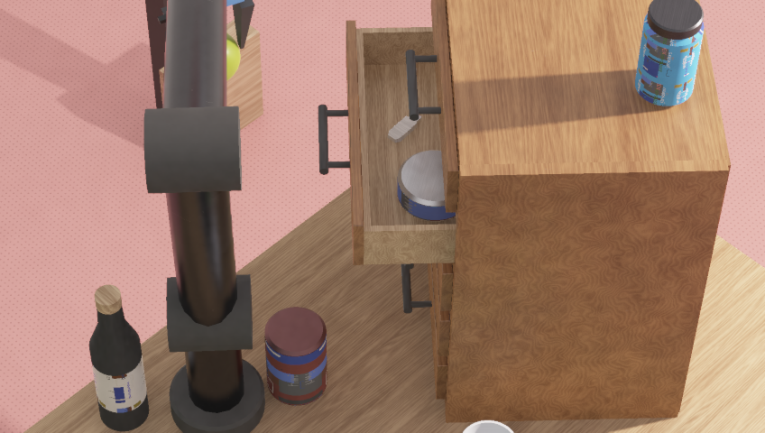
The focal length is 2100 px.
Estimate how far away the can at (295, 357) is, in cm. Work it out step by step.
Real span ≈ 12.6 cm
Opposite edges: (294, 307), (297, 405)
Apparent span = √((297 − 294)² + (405 − 307)²) = 98 px
Depth = focal length × real span ÷ apparent span = 2100 × 12.6 ÷ 98 = 270.0 cm
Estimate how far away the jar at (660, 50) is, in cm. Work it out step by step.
Real span ≈ 6.2 cm
Opposite edges: (640, 47), (698, 56)
Apparent span = √((698 − 640)² + (56 − 47)²) = 59 px
Depth = focal length × real span ÷ apparent span = 2100 × 6.2 ÷ 59 = 220.7 cm
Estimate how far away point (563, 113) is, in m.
2.263
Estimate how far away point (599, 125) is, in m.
2.252
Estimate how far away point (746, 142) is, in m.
4.135
